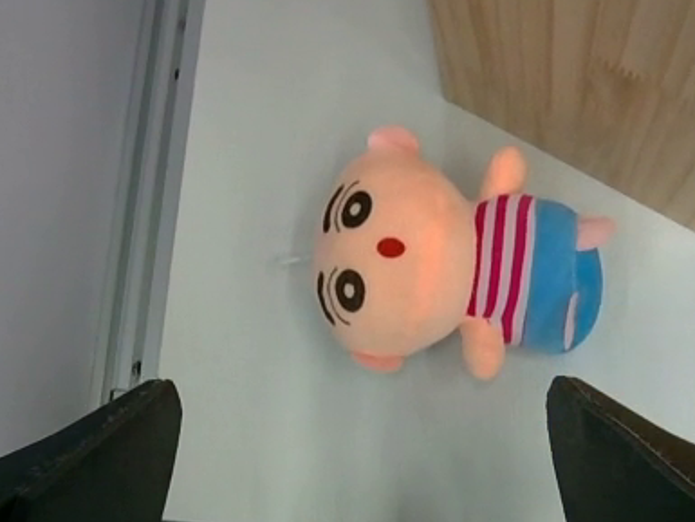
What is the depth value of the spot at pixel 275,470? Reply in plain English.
It's 18 inches away.

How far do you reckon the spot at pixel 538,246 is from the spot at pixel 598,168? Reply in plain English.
Around 4 inches.

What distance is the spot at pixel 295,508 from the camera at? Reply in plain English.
Depth: 17 inches.

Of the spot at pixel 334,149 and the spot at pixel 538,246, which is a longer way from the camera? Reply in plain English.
Farther: the spot at pixel 334,149

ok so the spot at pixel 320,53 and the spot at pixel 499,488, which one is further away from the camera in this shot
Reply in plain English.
The spot at pixel 320,53, by depth.

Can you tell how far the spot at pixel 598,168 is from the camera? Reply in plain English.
It's roughly 17 inches from the lens.

